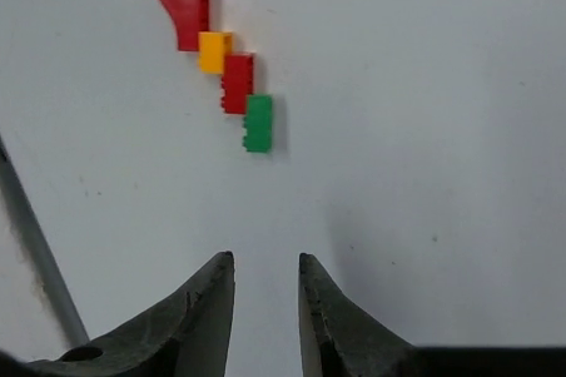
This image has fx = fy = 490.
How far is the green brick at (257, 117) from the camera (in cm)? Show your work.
Real size ≈ 2.3 cm
Opposite edges: (257, 95), (257, 152)
Size in pixels = 152 − 95 = 57 px
Depth = focal length × real size / size in pixels = 490 × 2.3 / 57 = 19.8 cm
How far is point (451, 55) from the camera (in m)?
0.196
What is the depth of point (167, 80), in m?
0.218
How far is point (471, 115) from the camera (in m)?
0.204
